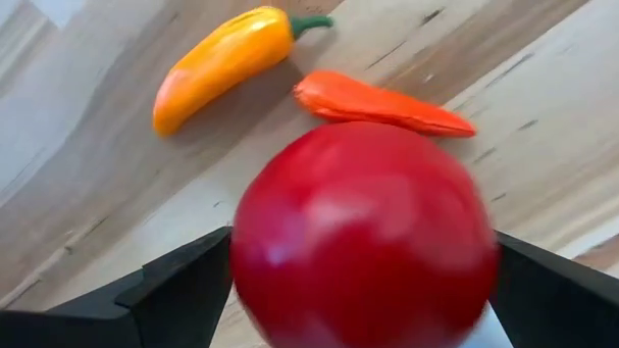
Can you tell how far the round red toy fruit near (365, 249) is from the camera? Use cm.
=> 7.4
